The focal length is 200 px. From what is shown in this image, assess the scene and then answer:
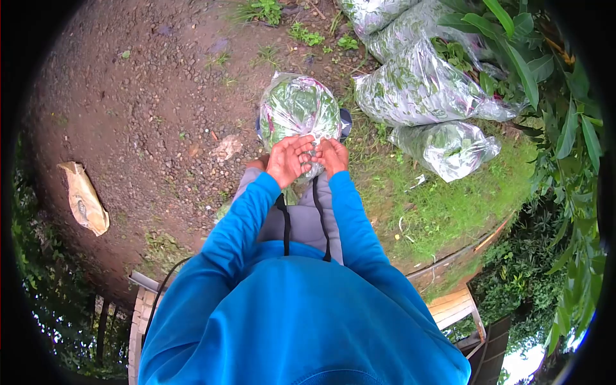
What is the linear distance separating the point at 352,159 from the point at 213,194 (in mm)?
921

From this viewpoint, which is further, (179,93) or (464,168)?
(179,93)

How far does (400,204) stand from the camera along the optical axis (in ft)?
4.920

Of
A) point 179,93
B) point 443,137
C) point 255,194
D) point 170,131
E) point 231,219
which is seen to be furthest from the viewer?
point 170,131

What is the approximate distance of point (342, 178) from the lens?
44.0cm

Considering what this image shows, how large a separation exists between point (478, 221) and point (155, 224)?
321.6 centimetres

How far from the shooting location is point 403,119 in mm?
730

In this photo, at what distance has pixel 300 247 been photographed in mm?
505

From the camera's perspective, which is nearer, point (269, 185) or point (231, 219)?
point (231, 219)

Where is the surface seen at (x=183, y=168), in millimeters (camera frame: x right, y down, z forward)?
(-802, -204, 1027)

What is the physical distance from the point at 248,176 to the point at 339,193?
0.998 feet

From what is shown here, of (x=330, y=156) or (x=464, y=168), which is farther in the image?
(x=464, y=168)

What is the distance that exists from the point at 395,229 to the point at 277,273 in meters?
1.698

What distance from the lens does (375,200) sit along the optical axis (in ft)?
4.821

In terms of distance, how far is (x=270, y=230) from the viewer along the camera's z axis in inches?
20.56

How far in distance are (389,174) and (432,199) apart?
51.5 cm

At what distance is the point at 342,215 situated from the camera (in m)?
0.431

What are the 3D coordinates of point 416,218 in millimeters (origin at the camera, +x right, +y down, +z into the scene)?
(989, 159, 1674)

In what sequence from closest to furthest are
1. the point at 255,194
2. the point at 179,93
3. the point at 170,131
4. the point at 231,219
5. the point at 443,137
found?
the point at 231,219
the point at 255,194
the point at 443,137
the point at 179,93
the point at 170,131

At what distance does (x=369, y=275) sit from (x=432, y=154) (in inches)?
22.42

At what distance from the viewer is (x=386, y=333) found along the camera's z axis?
0.175 meters

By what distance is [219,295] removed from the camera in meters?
0.260

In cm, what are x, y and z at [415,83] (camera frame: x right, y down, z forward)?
(33.0, -37.6, 48.6)
